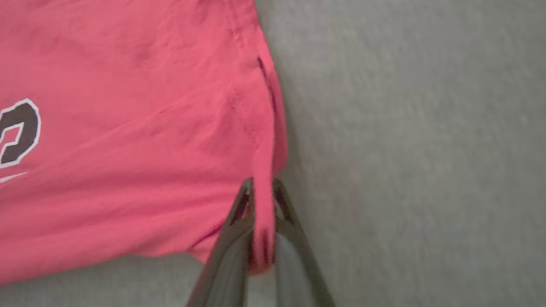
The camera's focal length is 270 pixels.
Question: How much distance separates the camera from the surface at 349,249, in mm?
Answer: Its depth is about 110 millimetres.

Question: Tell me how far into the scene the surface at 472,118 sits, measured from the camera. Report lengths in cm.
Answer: Roughly 11.9 centimetres from the viewpoint.

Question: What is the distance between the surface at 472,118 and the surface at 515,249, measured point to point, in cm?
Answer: It's about 5.6 centimetres.

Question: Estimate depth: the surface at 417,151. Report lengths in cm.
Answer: The surface at 417,151 sits about 11.8 centimetres away.

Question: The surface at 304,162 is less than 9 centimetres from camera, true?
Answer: no

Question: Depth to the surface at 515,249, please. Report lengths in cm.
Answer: Depth: 10.3 centimetres.

